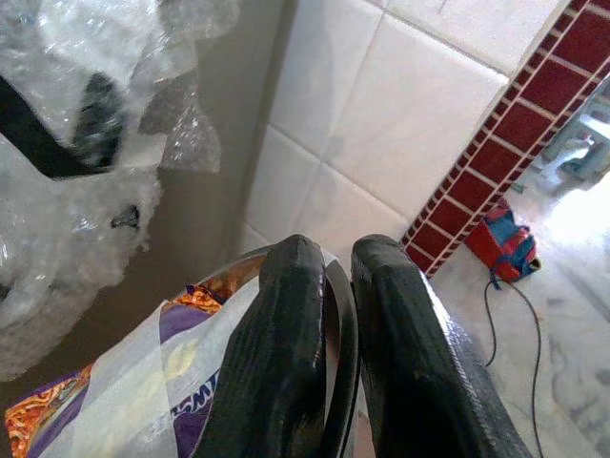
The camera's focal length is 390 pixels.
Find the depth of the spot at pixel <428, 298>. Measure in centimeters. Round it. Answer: 7
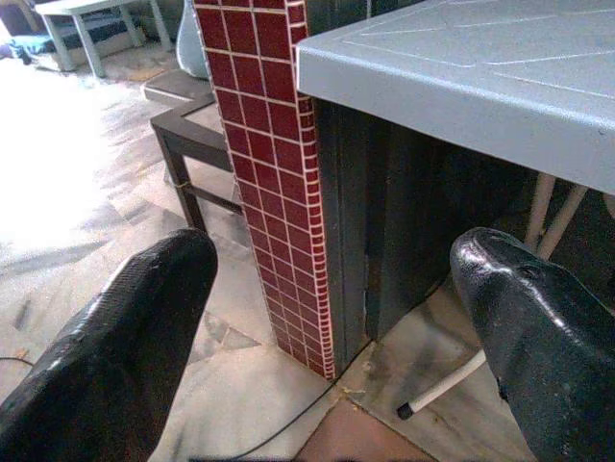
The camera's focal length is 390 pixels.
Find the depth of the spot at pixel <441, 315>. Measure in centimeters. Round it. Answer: 97
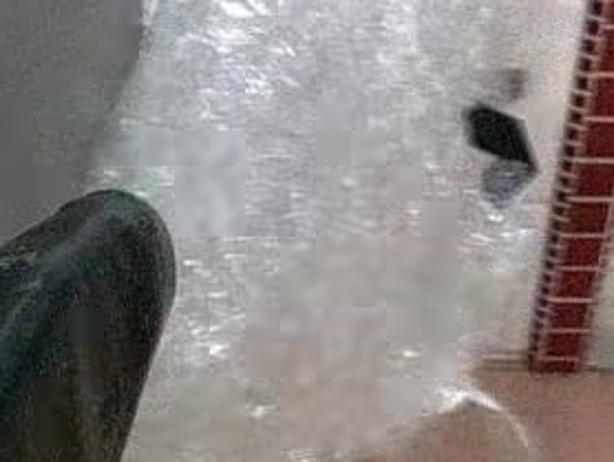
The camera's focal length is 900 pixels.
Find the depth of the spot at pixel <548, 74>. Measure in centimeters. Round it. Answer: 79
